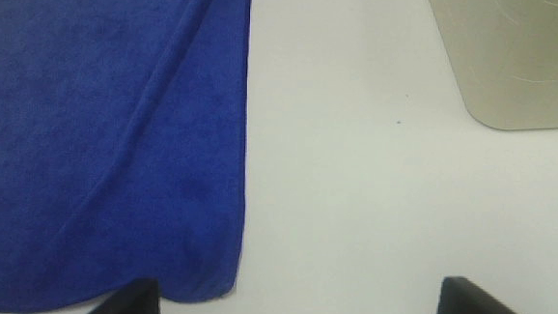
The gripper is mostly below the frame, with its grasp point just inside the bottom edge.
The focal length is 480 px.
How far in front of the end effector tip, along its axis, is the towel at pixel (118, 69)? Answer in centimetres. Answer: 37.4 centimetres
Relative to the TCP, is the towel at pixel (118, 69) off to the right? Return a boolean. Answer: false
